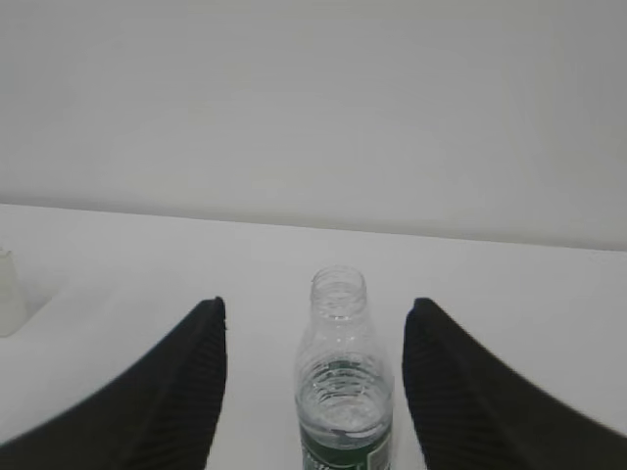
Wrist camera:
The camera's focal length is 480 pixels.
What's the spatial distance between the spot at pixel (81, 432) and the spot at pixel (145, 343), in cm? 42.5 centimeters.
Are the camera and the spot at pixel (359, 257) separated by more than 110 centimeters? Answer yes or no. No.
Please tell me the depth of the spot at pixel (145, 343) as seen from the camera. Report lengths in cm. 46.0 centimeters.
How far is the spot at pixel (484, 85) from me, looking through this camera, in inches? 19.3 inches.
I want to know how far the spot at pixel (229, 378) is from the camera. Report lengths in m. 0.422 meters.
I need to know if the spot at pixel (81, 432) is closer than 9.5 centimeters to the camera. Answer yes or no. Yes.
